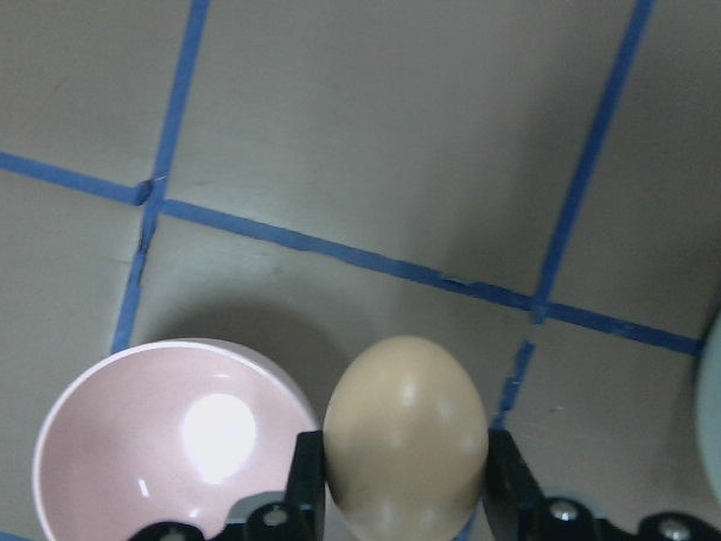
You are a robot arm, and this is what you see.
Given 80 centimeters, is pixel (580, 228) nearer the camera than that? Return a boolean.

true

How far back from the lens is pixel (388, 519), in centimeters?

about 13.6 centimeters

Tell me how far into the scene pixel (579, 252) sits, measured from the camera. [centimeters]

about 32.4 centimeters

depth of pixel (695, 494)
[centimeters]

about 34.5 centimeters

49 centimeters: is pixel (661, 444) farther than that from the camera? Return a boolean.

false

